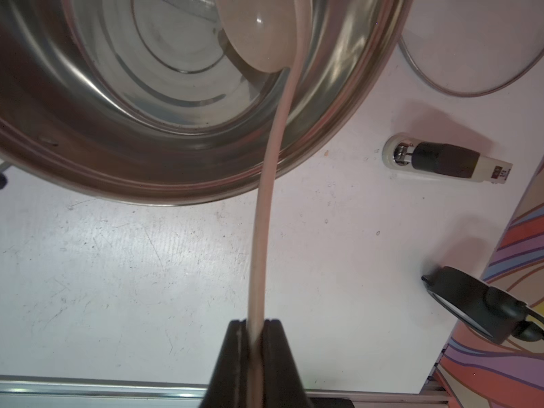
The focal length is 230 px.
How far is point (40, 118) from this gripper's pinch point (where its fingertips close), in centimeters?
16.5

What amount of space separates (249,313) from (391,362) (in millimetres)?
417

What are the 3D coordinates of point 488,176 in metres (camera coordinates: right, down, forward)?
(0.243, -0.028, 0.268)

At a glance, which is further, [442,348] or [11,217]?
[442,348]

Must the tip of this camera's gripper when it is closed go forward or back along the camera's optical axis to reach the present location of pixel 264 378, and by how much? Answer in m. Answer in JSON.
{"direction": "back", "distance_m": 0.029}

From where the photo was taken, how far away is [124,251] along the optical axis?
0.243 metres

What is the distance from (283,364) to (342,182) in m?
0.236

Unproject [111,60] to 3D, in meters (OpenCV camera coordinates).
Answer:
(-0.141, -0.117, 0.194)

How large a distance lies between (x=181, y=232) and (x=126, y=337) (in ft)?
0.473

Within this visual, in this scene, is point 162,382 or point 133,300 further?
point 162,382

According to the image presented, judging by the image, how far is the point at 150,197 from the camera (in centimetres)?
12.0

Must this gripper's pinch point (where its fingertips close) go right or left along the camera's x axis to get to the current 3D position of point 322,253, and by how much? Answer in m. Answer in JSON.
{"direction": "right", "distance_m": 0.068}

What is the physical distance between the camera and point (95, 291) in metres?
0.247

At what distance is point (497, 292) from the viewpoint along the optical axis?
0.269 metres

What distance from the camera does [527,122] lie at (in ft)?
1.034

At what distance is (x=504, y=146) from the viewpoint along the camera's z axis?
0.316 m

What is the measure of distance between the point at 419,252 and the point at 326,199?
16.7cm

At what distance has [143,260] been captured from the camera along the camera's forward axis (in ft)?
0.823

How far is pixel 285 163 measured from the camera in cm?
13.9

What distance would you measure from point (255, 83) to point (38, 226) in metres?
0.254

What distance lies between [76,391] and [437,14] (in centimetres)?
58.2

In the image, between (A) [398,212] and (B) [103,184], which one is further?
(A) [398,212]

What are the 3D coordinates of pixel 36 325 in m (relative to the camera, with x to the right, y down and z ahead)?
(-0.263, 0.126, 0.242)

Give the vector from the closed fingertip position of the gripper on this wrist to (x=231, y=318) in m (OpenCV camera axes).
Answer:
(-0.049, 0.088, 0.201)

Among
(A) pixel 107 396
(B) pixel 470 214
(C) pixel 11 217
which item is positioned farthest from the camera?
(B) pixel 470 214

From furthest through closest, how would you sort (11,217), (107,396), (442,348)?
1. (442,348)
2. (107,396)
3. (11,217)

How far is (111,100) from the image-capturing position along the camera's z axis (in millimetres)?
198
